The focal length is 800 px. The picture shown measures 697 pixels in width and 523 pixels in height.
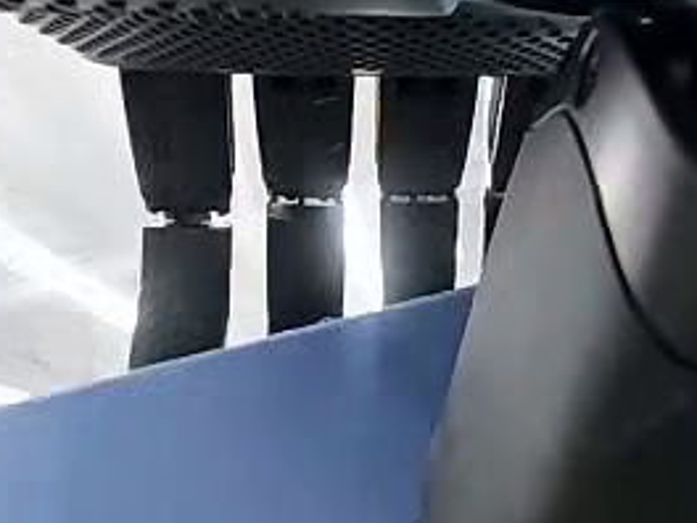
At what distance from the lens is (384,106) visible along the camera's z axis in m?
0.13

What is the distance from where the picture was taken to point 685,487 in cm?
6.0

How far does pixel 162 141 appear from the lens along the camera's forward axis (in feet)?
0.45

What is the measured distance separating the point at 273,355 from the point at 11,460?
41mm

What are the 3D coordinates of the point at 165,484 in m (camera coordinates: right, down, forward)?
(-0.022, 0.027, 0.100)

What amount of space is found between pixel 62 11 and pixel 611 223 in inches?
2.27

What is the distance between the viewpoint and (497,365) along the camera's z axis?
2.62 inches

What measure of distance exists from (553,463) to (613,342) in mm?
12

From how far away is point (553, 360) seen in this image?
61mm

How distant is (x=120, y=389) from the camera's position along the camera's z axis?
111 mm

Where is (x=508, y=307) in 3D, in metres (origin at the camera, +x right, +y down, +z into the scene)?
(0.013, 0.004, 0.065)

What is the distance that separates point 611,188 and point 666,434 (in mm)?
18

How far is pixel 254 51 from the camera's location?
9.2 centimetres

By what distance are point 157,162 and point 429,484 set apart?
0.282ft

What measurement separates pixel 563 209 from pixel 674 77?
0.040 ft

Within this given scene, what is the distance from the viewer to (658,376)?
56 millimetres

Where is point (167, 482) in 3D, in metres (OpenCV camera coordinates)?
(-0.022, 0.027, 0.100)

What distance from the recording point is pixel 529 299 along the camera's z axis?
0.207 feet
